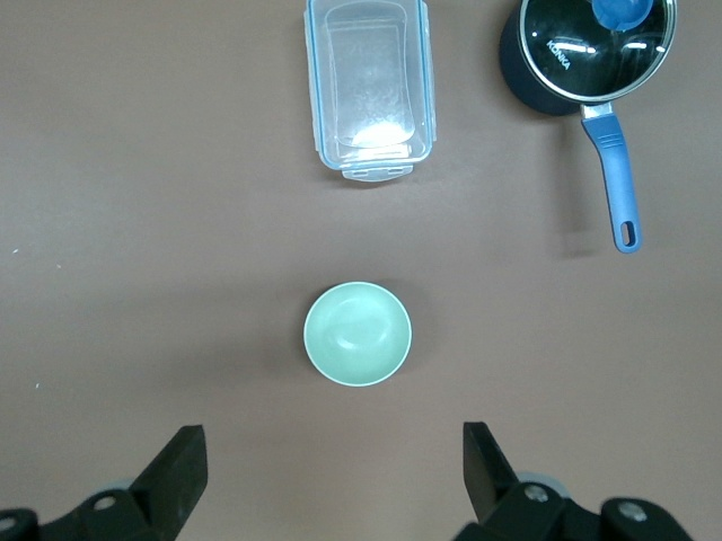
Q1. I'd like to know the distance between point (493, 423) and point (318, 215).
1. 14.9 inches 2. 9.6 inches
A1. 1

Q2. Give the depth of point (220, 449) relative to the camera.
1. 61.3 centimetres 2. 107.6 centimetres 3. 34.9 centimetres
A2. 1

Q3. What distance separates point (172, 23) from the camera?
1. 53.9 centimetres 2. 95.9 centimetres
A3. 1

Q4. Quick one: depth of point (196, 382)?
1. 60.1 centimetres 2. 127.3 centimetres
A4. 1

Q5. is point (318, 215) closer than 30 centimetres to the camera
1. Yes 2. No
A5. 2

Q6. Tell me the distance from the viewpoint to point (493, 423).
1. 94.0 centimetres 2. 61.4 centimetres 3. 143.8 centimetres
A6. 2

